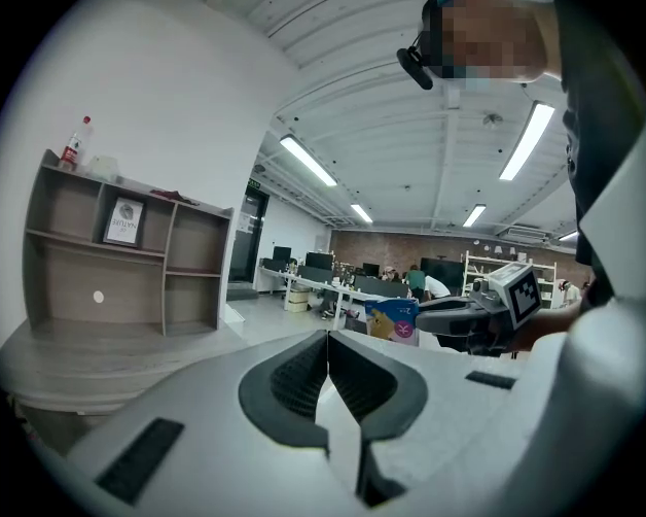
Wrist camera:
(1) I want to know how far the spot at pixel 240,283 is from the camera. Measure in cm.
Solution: Around 346.7 cm.
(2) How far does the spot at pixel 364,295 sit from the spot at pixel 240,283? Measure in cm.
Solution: ~289.2 cm
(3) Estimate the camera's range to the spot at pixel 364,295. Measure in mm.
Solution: The depth is 2194 mm.
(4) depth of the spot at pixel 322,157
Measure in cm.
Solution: Looks like 235.8 cm.
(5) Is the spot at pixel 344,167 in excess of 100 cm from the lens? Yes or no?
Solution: yes
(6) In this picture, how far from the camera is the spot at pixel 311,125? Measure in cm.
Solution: The spot at pixel 311,125 sits about 168.1 cm away.
